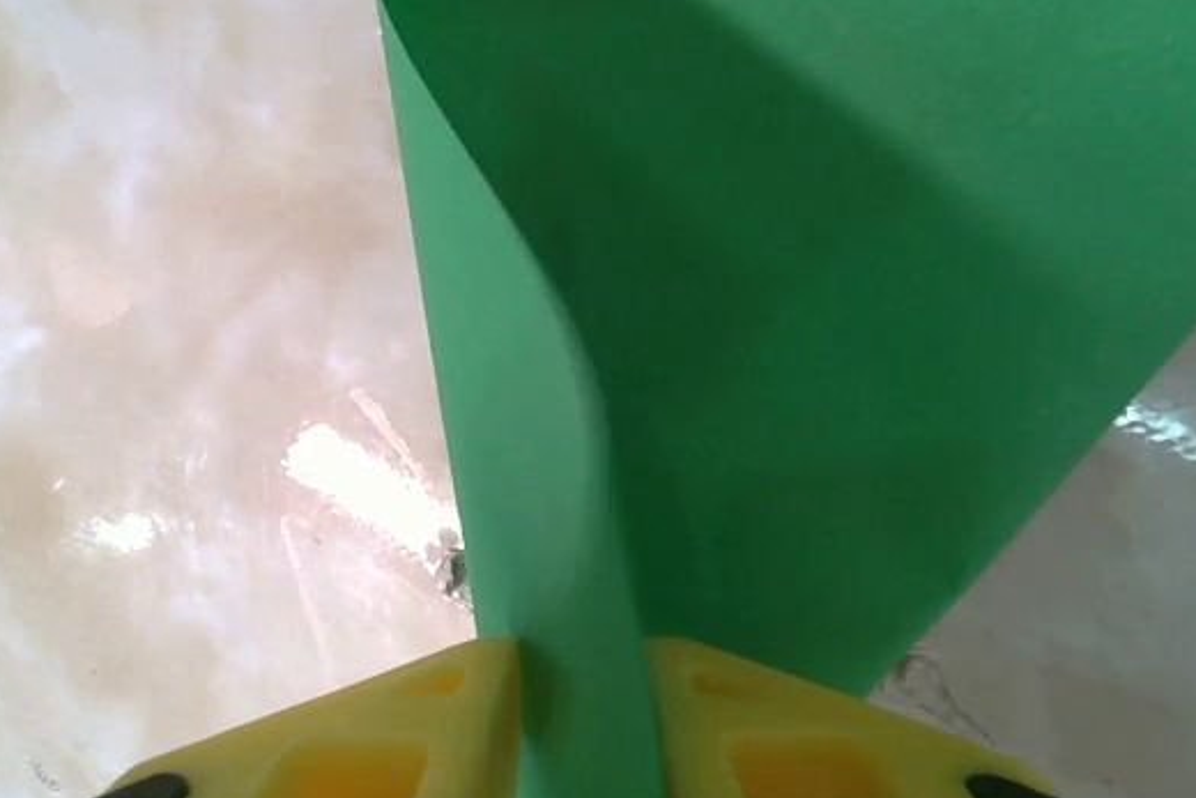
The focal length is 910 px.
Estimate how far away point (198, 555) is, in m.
0.126
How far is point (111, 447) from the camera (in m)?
0.129
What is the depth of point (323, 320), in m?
0.115
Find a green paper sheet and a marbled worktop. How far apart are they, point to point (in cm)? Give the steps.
Green paper sheet: pixel (875, 192), depth ~ 8.8 cm
Marbled worktop: pixel (72, 238), depth ~ 12.8 cm
Offset across the image ~ 10.1 cm
Depth offset = 12.8 - 8.8 = 4.0 cm
Straight-line distance = sqrt(offset across the image**2 + depth offset**2) = sqrt(10.1**2 + 4.0**2) = 10.9 cm
